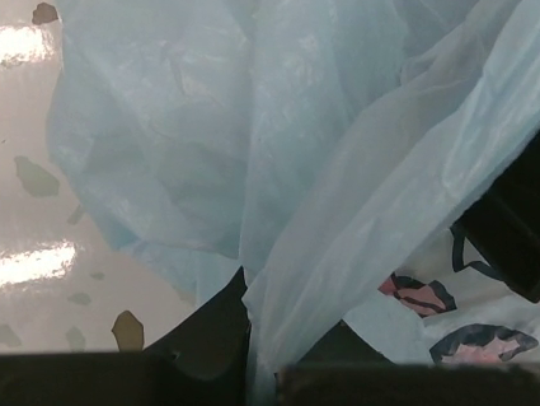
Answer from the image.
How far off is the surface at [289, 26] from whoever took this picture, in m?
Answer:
0.195 m.
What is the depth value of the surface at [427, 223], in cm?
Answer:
9.6 cm.
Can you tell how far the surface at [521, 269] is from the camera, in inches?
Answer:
5.6 in.
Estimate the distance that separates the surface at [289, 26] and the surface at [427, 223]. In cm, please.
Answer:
12.7 cm.
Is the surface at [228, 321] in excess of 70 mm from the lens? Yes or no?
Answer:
Yes.
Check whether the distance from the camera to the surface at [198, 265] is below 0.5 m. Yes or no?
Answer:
Yes.
